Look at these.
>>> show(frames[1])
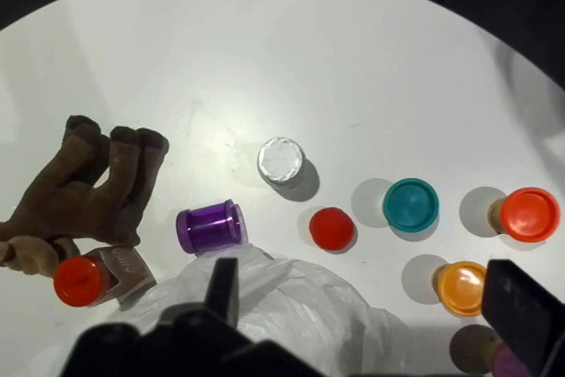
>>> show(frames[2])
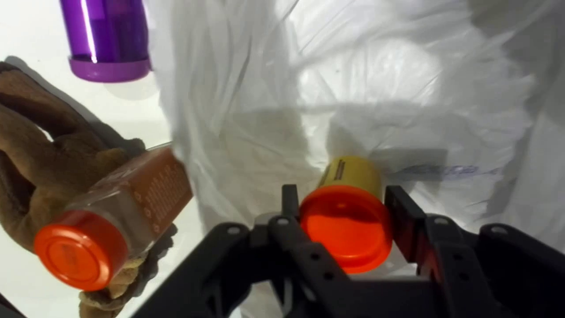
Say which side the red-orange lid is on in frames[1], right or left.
right

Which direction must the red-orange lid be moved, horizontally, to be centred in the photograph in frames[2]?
right

